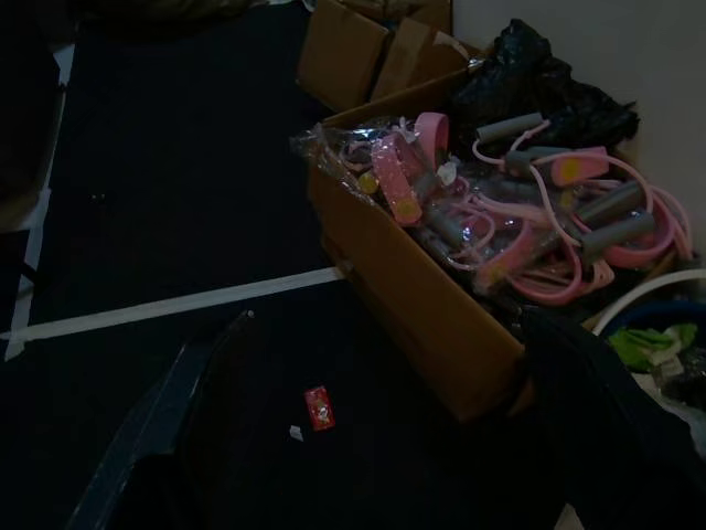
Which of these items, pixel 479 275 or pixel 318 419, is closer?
pixel 479 275

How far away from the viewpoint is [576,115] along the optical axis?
0.676m

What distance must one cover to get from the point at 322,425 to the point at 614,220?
0.529 m

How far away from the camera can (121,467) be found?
62 mm

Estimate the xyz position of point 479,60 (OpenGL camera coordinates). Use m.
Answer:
(0.218, 0.350, -0.774)

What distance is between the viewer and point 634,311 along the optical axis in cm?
54.6

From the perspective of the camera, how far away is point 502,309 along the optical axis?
554 mm

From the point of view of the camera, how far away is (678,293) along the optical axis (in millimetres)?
575

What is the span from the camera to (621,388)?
7.5 centimetres

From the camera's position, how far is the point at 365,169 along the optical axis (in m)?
0.628

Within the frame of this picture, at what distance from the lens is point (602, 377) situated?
0.076 metres

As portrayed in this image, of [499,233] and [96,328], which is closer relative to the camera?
[499,233]

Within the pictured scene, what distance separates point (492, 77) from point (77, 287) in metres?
0.855

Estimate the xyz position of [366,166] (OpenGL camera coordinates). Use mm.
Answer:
(16, 131, -624)

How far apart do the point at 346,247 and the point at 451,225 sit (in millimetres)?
211

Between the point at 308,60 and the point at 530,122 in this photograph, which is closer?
the point at 530,122

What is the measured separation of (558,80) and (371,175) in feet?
1.165

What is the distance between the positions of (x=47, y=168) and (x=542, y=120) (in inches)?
42.10

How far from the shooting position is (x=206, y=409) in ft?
0.250

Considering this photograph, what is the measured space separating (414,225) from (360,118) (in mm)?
227

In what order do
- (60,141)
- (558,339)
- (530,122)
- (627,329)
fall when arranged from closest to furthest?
1. (558,339)
2. (627,329)
3. (530,122)
4. (60,141)

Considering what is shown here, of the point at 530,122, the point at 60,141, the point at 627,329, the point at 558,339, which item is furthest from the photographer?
the point at 60,141

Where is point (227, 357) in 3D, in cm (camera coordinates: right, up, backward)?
(-2.6, -2.0, -8.9)
